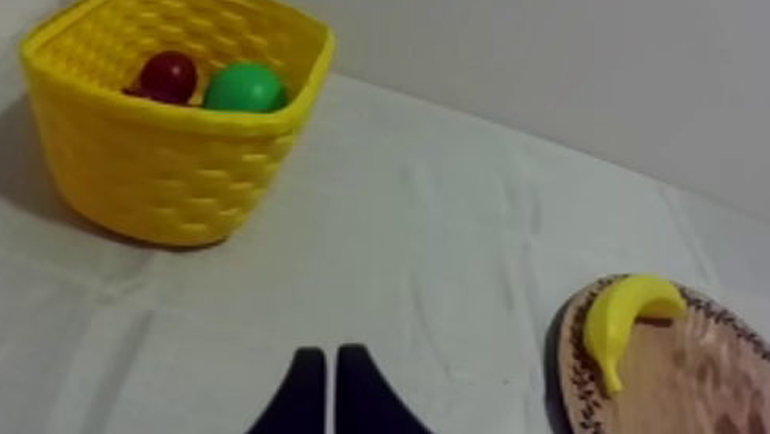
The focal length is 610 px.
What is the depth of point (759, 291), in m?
0.528
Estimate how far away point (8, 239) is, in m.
0.346
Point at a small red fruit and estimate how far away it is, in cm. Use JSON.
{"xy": [168, 74], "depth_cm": 46.0}
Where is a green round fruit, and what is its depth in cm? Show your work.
Location: (244, 87)
Edge pixels: (208, 87), (285, 87)
Apparent span = 285 − 208 = 77 px
True span ≈ 5.8 cm
Depth = focal length × true span / apparent span = 610 × 5.8 / 77 = 45.9 cm
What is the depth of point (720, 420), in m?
0.359
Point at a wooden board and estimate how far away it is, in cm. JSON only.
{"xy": [717, 409], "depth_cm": 36.8}
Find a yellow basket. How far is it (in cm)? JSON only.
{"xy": [168, 159], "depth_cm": 32.3}
